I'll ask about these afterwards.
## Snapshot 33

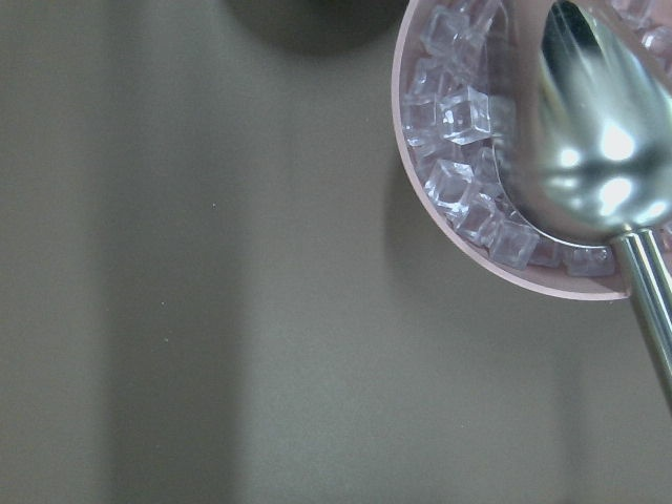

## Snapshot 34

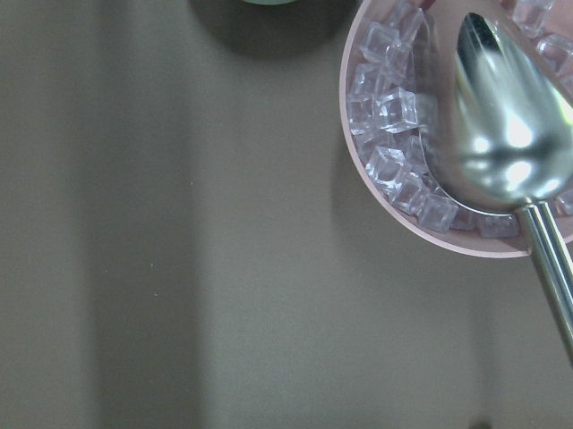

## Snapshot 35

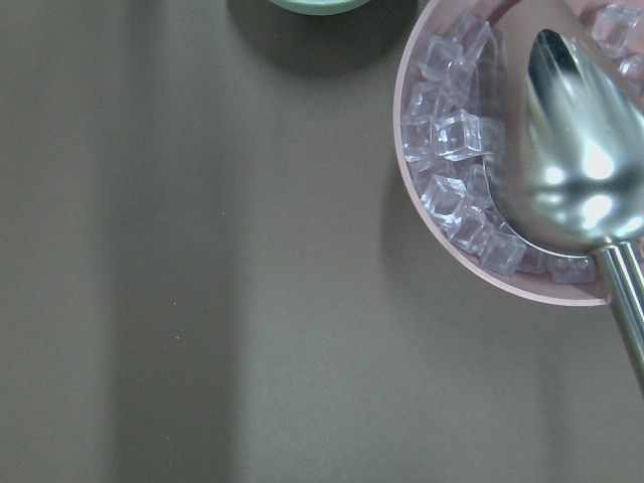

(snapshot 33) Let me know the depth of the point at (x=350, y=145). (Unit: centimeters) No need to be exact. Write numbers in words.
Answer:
thirty-two centimetres
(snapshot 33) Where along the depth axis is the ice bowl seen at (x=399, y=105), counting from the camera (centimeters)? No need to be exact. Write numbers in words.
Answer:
twenty-three centimetres
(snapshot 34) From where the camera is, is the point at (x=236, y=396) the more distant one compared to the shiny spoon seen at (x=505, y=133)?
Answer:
yes
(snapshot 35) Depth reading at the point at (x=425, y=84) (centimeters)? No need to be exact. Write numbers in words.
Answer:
twenty-eight centimetres
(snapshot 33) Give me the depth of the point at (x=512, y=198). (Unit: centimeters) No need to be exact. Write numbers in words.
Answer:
twenty-six centimetres
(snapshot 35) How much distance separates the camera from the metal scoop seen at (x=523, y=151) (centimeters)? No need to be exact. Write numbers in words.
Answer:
twenty-six centimetres
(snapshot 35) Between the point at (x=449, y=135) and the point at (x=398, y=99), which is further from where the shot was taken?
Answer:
the point at (x=449, y=135)
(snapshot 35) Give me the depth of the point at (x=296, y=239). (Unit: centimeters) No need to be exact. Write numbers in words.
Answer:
thirty-four centimetres
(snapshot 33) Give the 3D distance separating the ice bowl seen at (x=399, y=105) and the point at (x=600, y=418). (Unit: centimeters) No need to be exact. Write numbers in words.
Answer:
twenty-six centimetres
